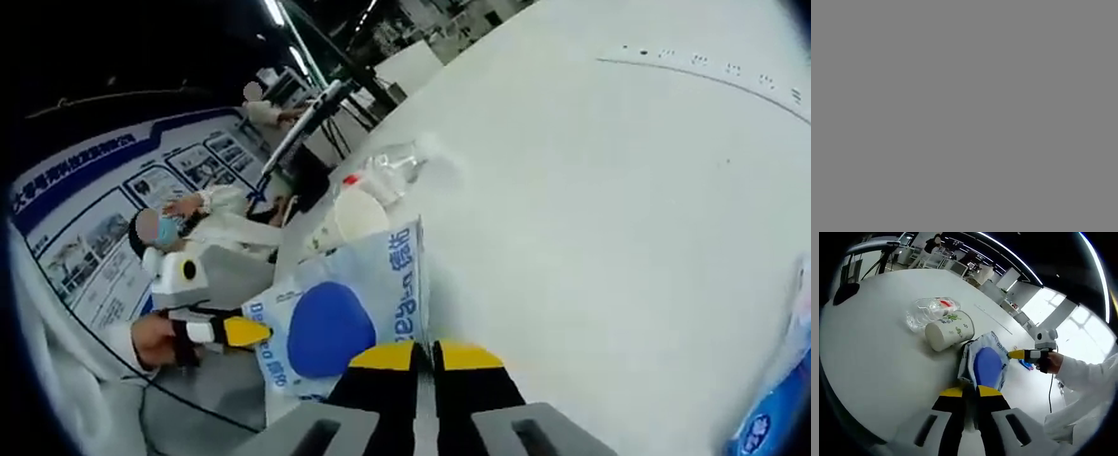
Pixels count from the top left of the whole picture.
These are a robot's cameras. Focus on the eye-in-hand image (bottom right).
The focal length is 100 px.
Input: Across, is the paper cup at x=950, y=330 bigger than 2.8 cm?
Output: Yes
